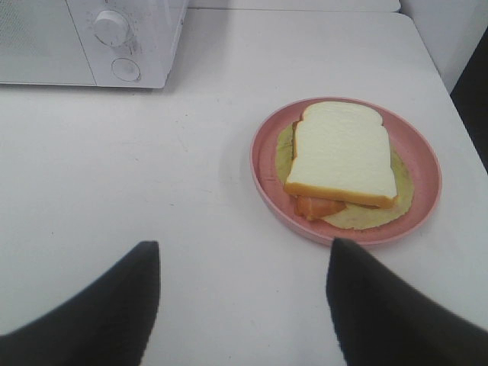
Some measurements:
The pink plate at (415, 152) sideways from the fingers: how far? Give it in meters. 0.206 m right.
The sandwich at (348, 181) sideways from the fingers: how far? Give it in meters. 0.108 m right.
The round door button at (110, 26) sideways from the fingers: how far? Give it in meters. 0.143 m left.
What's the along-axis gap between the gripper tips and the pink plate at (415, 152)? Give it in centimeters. The pink plate at (415, 152) is 31.7 cm ahead.
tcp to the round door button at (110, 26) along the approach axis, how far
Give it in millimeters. That'd be 364 mm.
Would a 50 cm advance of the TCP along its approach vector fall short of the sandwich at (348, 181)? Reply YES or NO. NO
